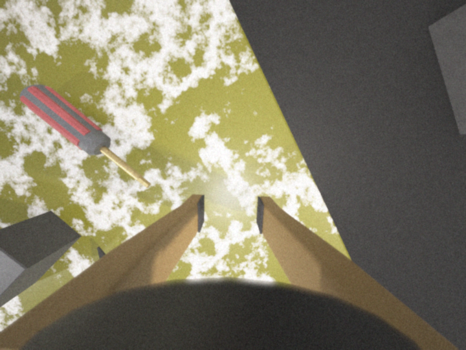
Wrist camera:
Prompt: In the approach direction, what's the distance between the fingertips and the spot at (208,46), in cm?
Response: 1.4 centimeters

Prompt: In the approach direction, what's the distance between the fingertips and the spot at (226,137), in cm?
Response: 1.3 centimeters

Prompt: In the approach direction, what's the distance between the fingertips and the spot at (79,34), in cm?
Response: 1.4 centimeters

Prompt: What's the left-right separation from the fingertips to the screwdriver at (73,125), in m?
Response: Left: 0.115 meters

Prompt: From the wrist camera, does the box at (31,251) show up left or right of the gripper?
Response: Left

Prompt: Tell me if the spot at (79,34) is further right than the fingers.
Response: No

